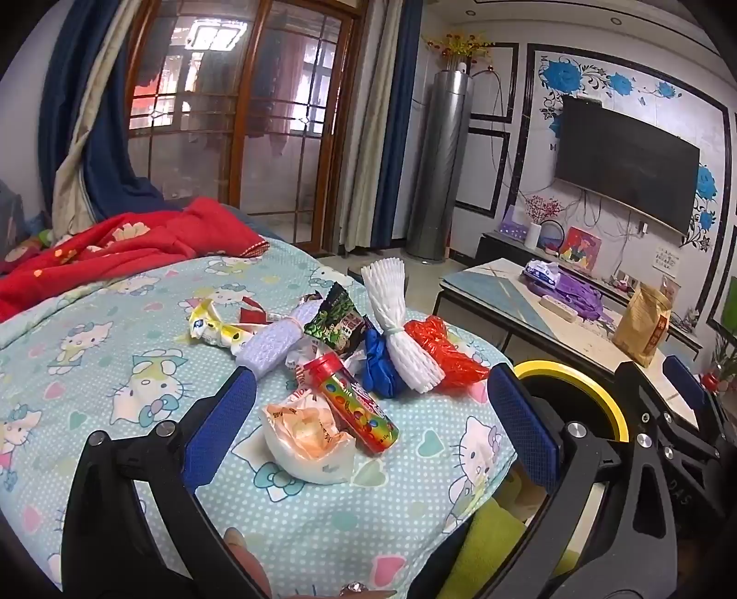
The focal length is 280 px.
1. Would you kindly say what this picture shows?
The picture shows a gripper's view of assorted packets, bags and a bottle-like container piled on a bed with a cartoon-cat sheet, in a furnished room.
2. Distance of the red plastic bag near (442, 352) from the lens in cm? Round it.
30 centimeters
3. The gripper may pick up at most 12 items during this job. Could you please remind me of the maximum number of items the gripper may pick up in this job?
The gripper may pick up at most 12 items.
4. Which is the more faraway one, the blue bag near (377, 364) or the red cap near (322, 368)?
The blue bag
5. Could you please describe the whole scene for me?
A bed with a pale patterned sheet fills the foreground, with a pile of wrappers, plastic bags and other small items on it and a red blanket further back. Behind it are glass-paned doors with blue and cream curtains, and a tall silver cylinder topped with yellow flowers. On the right are a table with various items on it and a dark television on a wall decorated with blue flowers.
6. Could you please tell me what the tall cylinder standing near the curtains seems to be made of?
It seems to be made of shiny, silver-coloured metal.
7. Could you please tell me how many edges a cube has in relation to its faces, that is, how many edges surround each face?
Each face of a cube is surrounded by four edges.
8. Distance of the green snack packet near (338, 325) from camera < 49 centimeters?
Yep
